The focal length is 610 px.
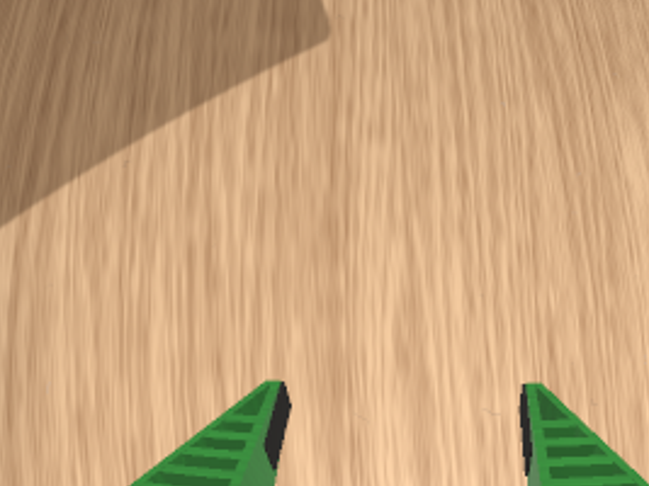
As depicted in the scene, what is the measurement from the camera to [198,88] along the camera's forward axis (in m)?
0.178

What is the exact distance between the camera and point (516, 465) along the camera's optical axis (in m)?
0.161

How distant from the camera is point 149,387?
15.6 cm

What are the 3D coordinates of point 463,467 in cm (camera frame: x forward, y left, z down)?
(15.9, -3.7, 6.3)

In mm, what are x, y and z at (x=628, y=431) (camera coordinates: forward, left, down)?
(166, -92, 59)

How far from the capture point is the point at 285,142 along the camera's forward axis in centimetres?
17.7

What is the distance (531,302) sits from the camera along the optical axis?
0.173 meters

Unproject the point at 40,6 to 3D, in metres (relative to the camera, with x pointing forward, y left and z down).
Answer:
(0.179, 0.097, -0.076)

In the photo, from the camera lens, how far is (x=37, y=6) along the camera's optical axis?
179 mm

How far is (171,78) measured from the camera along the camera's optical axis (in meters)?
0.178

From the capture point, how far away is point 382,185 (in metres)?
0.177

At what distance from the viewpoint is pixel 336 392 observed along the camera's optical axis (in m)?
0.161
